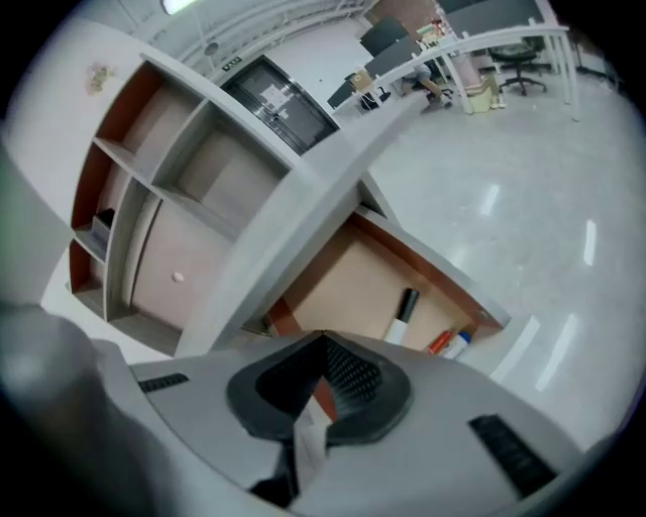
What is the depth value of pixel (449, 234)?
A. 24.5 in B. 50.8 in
A. 24.5 in
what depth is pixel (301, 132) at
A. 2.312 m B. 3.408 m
A. 2.312 m
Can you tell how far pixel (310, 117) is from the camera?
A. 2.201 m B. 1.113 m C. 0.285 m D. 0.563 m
A. 2.201 m
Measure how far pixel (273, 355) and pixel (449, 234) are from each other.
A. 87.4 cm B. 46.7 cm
A. 87.4 cm
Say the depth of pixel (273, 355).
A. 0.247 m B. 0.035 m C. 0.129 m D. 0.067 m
D. 0.067 m
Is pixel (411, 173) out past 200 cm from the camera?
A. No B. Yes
A. No
